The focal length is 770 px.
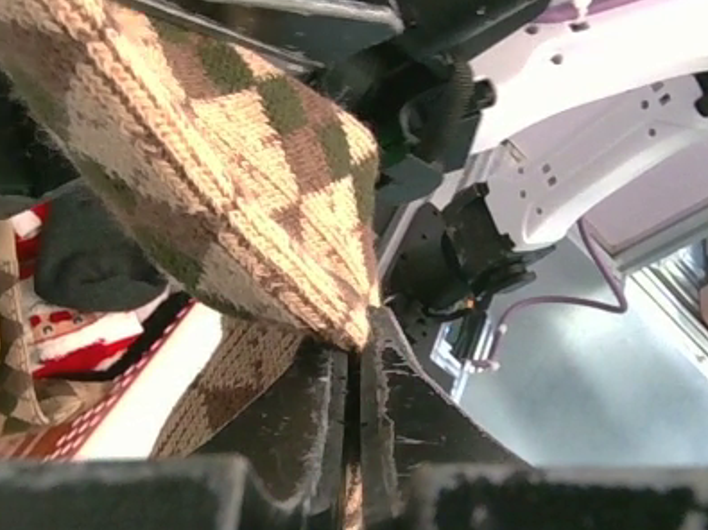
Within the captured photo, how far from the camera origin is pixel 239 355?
0.124 metres

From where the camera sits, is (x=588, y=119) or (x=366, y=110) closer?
(x=366, y=110)

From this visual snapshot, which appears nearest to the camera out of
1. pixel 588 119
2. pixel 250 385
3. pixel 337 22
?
pixel 250 385

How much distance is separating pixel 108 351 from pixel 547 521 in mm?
430

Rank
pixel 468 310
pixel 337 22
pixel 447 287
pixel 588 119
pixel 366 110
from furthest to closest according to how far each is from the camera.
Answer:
pixel 468 310 → pixel 447 287 → pixel 588 119 → pixel 366 110 → pixel 337 22

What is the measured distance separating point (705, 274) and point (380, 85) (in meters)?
0.988

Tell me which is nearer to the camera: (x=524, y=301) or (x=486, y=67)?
(x=486, y=67)

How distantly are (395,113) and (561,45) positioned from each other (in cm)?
9.1

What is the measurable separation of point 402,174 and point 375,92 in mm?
38

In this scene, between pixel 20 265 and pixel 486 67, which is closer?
pixel 486 67

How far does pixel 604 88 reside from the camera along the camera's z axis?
1.182ft

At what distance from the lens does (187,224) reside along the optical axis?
0.108m

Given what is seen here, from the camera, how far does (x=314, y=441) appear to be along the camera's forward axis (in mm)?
83

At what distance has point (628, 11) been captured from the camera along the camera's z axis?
13.66 inches

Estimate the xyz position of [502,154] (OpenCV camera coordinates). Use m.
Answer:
(0.115, -0.086, 0.590)

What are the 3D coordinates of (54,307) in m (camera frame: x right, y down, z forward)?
(-0.164, 0.023, 0.425)

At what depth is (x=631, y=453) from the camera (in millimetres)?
836

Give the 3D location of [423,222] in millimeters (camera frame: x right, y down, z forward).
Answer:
(66, -40, 728)

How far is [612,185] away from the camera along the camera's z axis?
528 mm

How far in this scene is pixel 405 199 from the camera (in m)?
0.349

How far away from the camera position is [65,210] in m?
0.437

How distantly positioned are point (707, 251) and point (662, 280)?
0.553 ft

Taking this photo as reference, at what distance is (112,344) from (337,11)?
1.056 ft
